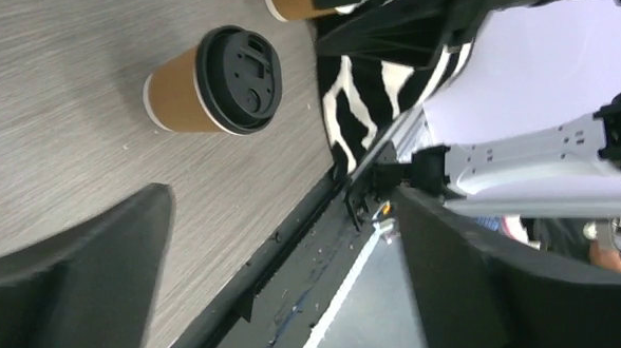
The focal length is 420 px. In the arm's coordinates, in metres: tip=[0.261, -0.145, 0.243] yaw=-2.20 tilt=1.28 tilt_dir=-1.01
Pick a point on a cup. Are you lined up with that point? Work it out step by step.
Cup: at (221, 88)
Spot straight below the gripper: (32, 211)
Offset right in the picture ≈ 0.080 m
Offset up in the picture ≈ 0.090 m
Picture right, in the arm's axes = (cos(yaw), sin(yaw)) = (cos(-2.20), sin(-2.20)) = (-0.589, -0.808)
Picture up, in the arm's axes = (-sin(yaw), cos(yaw)) = (0.808, -0.589)
Move = offset right * picture right + offset up * picture up = 0.080 * (-0.589, -0.808) + 0.090 * (0.808, -0.589) = (0.026, -0.118) m
New position = tip + move = (0.261, -0.145) + (0.026, -0.118) = (0.287, -0.263) m
Distance to move = sqrt(0.026^2 + (-0.118)^2) = 0.121 m
Lined up (within 0.02 m)? 0.121 >= 0.02, so no
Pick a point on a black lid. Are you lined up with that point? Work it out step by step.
Black lid: at (238, 61)
Spot straight below the gripper: (32, 211)
Offset right in the picture ≈ 0.092 m
Offset up in the picture ≈ 0.114 m
Picture right, in the arm's axes = (cos(yaw), sin(yaw)) = (cos(-2.20), sin(-2.20)) = (-0.589, -0.808)
Picture up, in the arm's axes = (-sin(yaw), cos(yaw)) = (0.808, -0.589)
Move = offset right * picture right + offset up * picture up = 0.092 * (-0.589, -0.808) + 0.114 * (0.808, -0.589) = (0.038, -0.141) m
New position = tip + move = (0.261, -0.145) + (0.038, -0.141) = (0.299, -0.286) m
Distance to move = sqrt(0.038^2 + (-0.141)^2) = 0.146 m
Lined up (within 0.02 m)? 0.146 >= 0.02, so no
